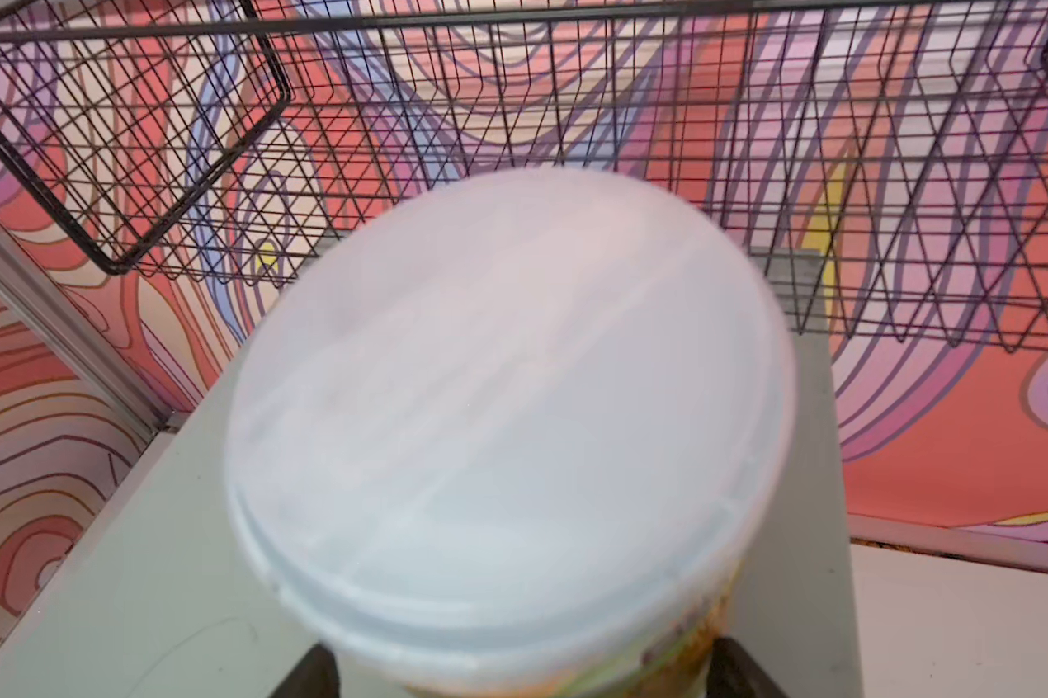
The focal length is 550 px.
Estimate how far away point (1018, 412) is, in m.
0.393
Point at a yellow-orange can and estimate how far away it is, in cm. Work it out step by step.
Pixel: (507, 418)
Edge pixels: (378, 672), (638, 181)
Span in pixels = sqrt((638 - 378)^2 + (672 - 181)^2) = 556 px
Actual span: about 7.2 cm
Depth = focal length * actual span / span in pixels = 550 * 7.2 / 556 = 7.1 cm
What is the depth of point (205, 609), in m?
0.151
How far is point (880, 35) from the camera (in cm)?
26.9
